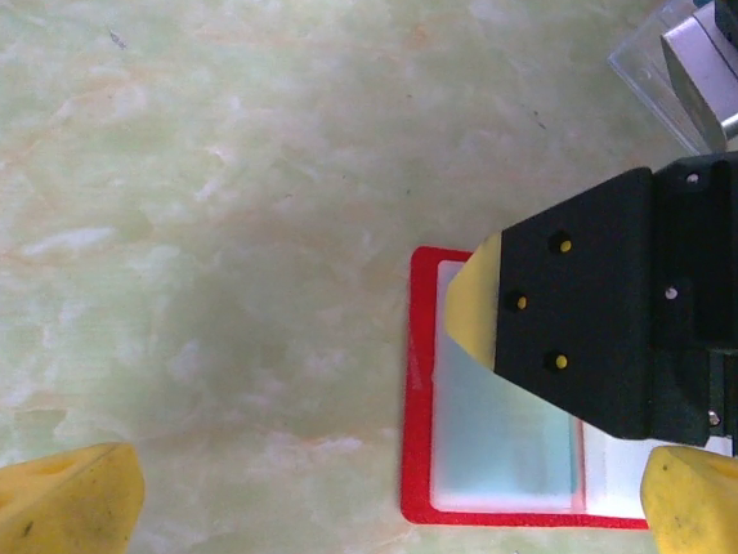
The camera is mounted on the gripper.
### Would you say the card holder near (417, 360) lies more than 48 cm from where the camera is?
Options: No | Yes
No

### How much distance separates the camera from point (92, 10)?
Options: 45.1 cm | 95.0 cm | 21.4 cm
21.4 cm

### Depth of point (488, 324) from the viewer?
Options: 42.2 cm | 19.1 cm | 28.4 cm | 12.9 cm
12.9 cm

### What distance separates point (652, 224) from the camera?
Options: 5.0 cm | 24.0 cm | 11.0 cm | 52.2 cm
11.0 cm

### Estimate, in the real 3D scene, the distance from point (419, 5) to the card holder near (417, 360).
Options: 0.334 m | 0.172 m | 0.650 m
0.172 m

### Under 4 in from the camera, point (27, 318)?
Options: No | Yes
No

